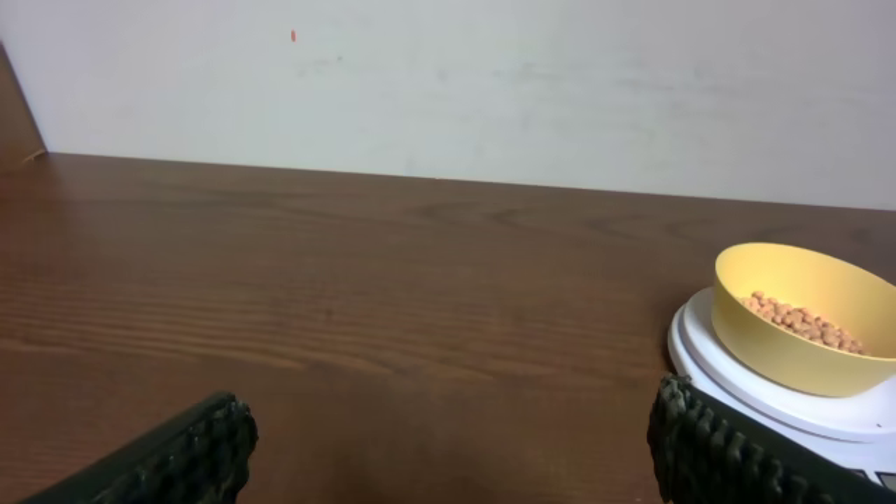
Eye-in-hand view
With respect to the gripper tips, the lateral displacement of the white scale seen at (842, 426) is 8.8 inches to the right.
With respect to the gripper tips, the lateral displacement of the smooth pale-yellow round bowl seen at (816, 282) is 10.5 inches to the right.
The TCP, moving up or down in the tool frame to center on the white scale seen at (842, 426), needs to go 5.2 inches down.
Ignoring sideways offset, the white scale seen at (842, 426) is ahead of the fingertips along the gripper's pointing direction by 4.7 inches.
From the lens, the smooth pale-yellow round bowl seen at (816, 282) is about 12.9 inches away.
